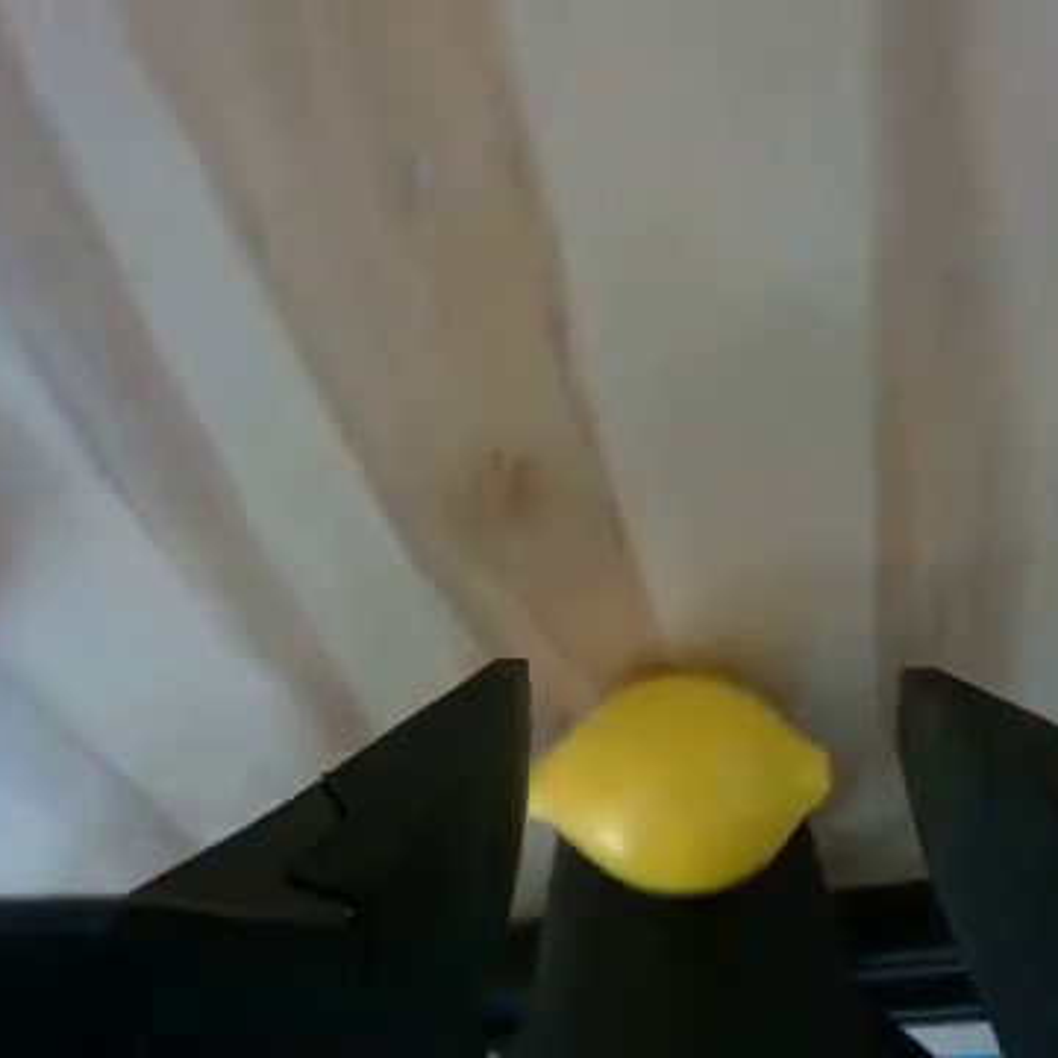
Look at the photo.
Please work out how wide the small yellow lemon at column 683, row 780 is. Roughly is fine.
About 5 cm.
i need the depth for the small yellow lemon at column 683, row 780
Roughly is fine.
Maybe 18 cm.
